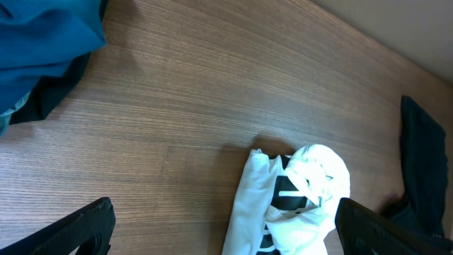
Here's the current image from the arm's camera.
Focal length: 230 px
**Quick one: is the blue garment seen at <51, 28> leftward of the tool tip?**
Yes

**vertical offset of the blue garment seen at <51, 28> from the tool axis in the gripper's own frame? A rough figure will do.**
Offset is 65 mm up.

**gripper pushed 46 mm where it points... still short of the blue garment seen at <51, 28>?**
Yes

